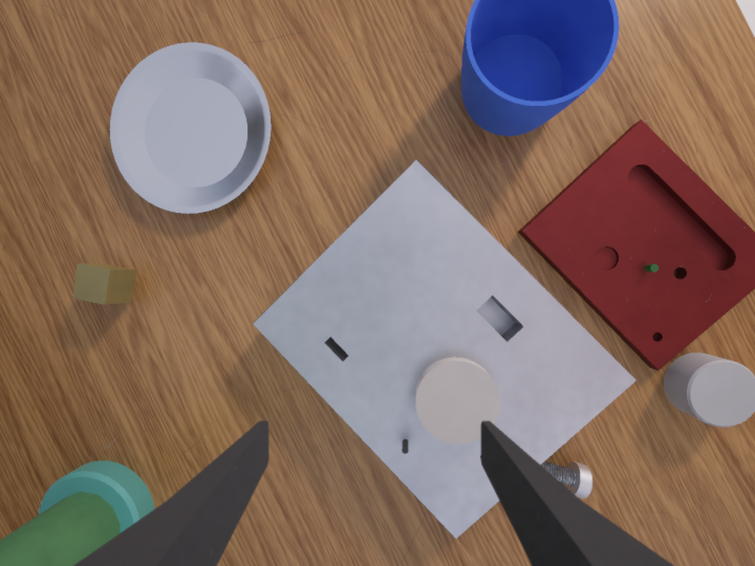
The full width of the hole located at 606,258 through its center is 1.7cm.
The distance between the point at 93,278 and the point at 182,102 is 15.5cm.
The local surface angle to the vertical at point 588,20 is 4 degrees.
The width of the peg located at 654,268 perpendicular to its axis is 0.5cm.
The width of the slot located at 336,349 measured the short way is 0.6cm.
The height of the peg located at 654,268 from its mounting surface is 0.7cm.
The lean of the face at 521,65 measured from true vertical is 90 degrees.
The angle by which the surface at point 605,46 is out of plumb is 2 degrees.
